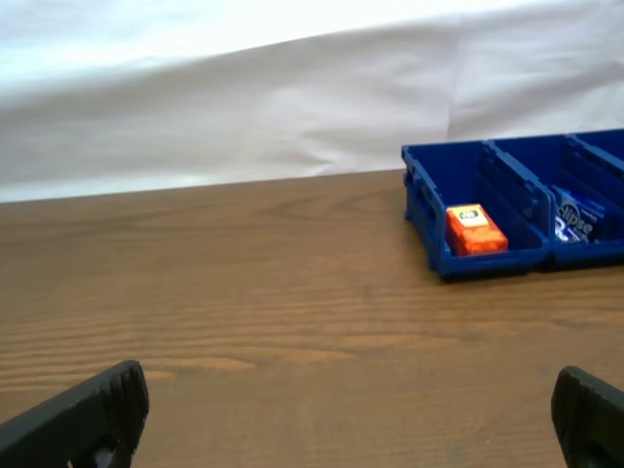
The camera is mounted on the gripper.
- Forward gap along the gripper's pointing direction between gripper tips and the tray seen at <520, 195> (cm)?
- I'd say 31.6 cm.
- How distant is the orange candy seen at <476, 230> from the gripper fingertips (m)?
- Around 0.320 m, I'd say.
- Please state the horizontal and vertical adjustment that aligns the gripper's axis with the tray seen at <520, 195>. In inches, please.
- To line the gripper up with the tray seen at <520, 195> in its own frame, it should move 5.9 in to the right and 2.8 in down.
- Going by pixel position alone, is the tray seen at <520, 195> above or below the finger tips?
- In the photo, the tray seen at <520, 195> is above the finger tips.
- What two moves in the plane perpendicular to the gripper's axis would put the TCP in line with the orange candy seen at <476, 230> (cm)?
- Move 10.6 cm to the right and 9.6 cm down.
